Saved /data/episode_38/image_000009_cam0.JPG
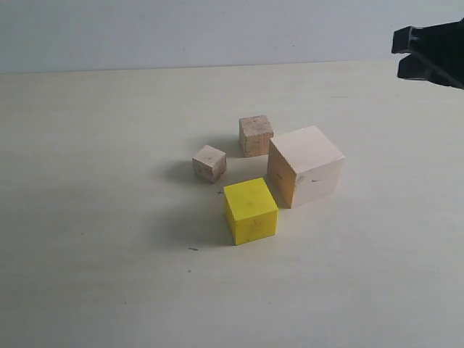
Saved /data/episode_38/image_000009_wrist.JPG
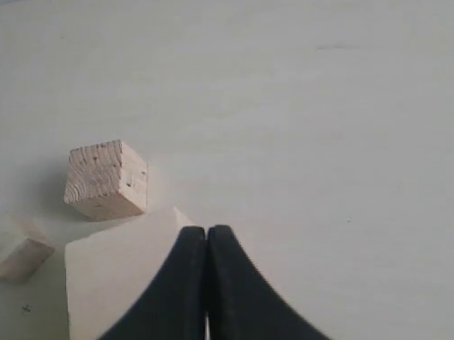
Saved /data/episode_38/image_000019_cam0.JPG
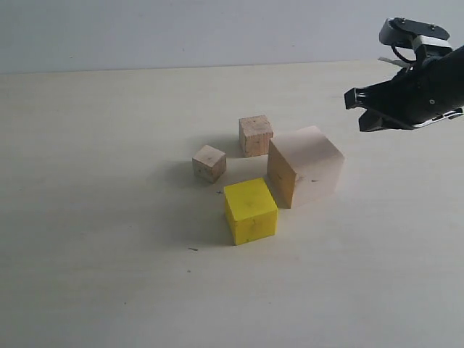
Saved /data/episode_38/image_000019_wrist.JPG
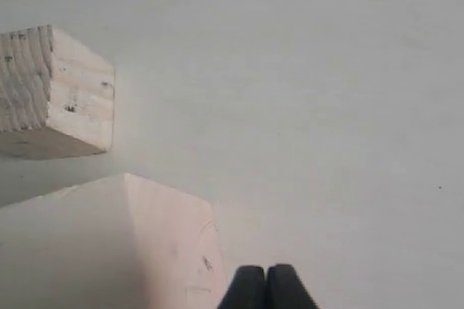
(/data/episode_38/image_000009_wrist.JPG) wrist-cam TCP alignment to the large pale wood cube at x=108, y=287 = 2.2 inches left, then 4.3 inches down
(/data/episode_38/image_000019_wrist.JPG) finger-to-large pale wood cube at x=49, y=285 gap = 3.5 inches
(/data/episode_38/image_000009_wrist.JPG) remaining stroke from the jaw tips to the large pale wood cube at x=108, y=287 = 4.9 inches
